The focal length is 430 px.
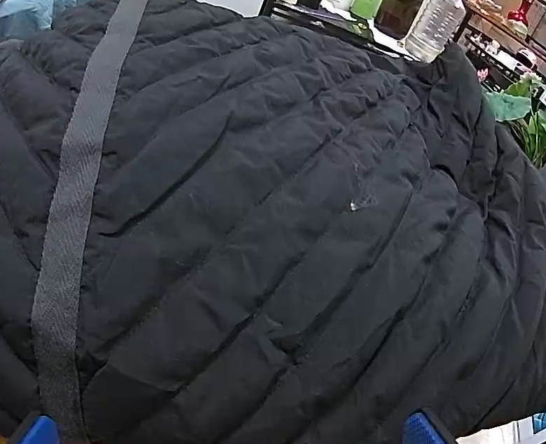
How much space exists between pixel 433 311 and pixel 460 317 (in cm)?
1.7

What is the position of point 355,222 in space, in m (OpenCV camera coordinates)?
(0.034, 0.000, 0.176)

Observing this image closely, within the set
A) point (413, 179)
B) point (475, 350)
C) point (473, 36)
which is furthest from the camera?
point (473, 36)

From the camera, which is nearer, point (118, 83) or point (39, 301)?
point (39, 301)

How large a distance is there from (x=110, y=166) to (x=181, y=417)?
3.86 inches

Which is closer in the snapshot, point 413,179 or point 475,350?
point 475,350

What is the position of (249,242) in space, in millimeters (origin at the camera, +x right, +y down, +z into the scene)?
(-9, 7, 157)

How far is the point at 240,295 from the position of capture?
15.0 cm

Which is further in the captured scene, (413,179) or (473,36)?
(473,36)

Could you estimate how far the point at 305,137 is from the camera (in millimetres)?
195

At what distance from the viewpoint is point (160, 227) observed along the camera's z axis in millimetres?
151

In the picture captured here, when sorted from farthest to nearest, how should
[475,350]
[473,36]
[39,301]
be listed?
[473,36]
[475,350]
[39,301]

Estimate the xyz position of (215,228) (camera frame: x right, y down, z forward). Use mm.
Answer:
(-21, 2, 156)

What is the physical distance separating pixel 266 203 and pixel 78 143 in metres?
0.080

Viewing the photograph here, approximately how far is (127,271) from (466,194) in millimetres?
205

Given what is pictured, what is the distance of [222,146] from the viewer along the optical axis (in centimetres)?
17.4

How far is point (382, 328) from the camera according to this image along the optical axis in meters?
0.160

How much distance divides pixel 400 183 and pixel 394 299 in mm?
66

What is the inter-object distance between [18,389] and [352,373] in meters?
0.129

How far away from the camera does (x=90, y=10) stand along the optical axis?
8.68 inches

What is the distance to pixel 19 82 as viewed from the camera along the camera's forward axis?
7.40 inches

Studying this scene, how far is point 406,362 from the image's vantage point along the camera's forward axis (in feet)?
0.519

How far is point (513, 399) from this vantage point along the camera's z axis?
168 mm
